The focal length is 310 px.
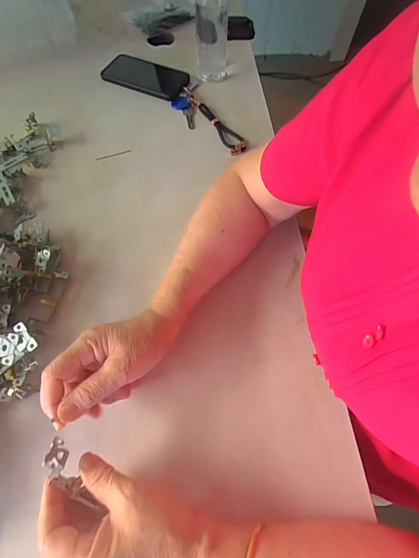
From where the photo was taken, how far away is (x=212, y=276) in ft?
1.236

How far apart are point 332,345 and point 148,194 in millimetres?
358

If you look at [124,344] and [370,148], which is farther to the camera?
[124,344]

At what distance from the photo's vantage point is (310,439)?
34.7 centimetres

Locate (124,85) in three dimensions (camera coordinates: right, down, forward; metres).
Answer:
(-0.166, -0.380, 0.609)

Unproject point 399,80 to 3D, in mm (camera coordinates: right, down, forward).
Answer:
(133, -138, 217)

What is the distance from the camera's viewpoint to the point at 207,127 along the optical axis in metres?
0.560

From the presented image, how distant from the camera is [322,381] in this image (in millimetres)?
366

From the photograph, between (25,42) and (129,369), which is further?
(25,42)

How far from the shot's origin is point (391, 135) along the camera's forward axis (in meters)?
0.233

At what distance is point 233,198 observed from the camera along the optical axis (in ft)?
1.266

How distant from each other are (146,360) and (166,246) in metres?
0.189

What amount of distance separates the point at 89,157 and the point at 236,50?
405 mm

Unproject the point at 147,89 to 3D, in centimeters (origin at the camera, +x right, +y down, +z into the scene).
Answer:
(-12.0, -36.3, 59.7)

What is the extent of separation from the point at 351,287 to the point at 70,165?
0.468 meters

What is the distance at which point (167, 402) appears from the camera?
0.355m

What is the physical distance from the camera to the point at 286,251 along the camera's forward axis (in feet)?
1.449

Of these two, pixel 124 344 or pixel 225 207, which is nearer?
pixel 124 344

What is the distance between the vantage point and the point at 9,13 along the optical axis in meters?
0.572

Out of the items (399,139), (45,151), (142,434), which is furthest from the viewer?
(45,151)

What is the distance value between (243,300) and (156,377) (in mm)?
147

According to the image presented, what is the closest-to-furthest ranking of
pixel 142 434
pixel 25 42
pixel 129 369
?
pixel 129 369 → pixel 142 434 → pixel 25 42

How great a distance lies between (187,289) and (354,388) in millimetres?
190
